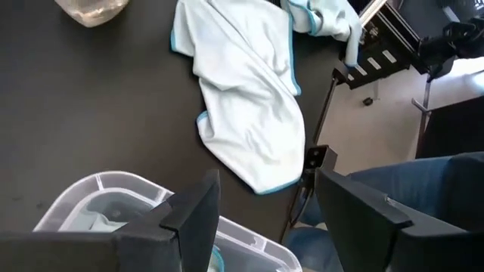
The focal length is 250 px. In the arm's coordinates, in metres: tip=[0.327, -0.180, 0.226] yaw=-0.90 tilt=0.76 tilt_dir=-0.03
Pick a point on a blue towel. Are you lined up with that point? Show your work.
Blue towel: pixel (249, 113)
Where the gripper would land if it went straight down: (155, 187)
Error right in the picture ≈ 0.117 m
Error up in the picture ≈ 0.105 m
Picture right, in the arm's axes = (cos(yaw), sin(yaw)) = (cos(-0.90), sin(-0.90)) = (0.622, -0.783)
Picture up, in the arm's axes = (-sin(yaw), cos(yaw)) = (0.783, 0.622)
Move = error right × picture right + error up × picture up = 0.117 × (0.622, -0.783) + 0.105 × (0.783, 0.622) = (0.155, -0.026) m
Target = tip + move = (0.327, -0.180) + (0.155, -0.026) = (0.482, -0.206) m
Length of the move = √(0.155² + (-0.026)²) = 0.157 m
Lined up (within 0.02 m)? 0.157 ≥ 0.02, so no
